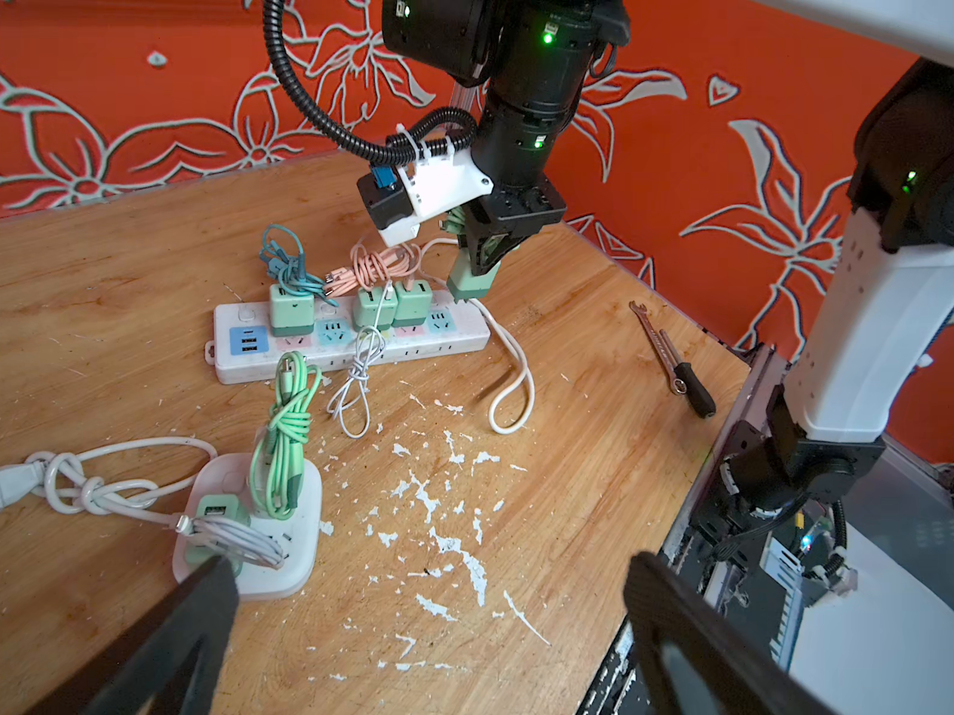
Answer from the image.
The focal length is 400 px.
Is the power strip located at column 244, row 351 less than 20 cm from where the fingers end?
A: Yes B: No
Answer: B: No
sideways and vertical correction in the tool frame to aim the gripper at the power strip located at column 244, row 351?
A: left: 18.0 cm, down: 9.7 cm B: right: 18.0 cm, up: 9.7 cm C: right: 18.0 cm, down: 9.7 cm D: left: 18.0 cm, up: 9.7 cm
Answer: A: left: 18.0 cm, down: 9.7 cm
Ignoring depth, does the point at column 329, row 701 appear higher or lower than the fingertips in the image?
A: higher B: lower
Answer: B: lower
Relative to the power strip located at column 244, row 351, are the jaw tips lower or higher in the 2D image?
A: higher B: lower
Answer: B: lower
